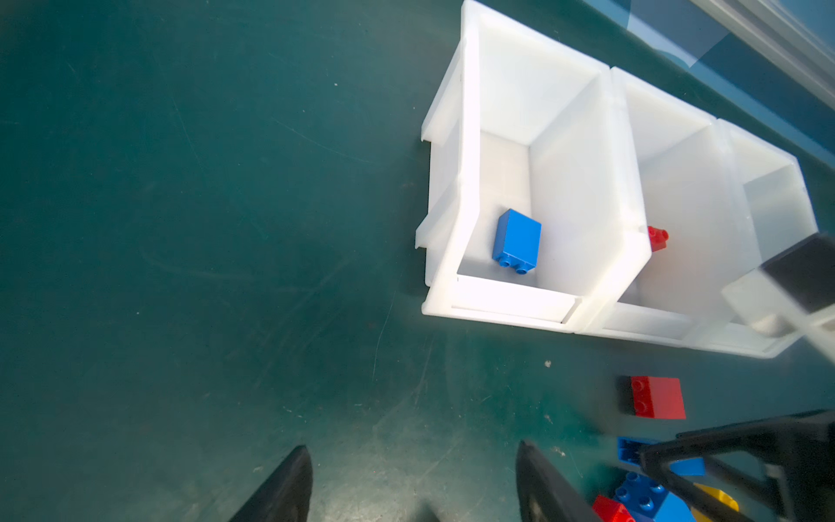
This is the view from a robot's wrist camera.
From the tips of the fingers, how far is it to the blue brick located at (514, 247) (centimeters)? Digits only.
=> 17
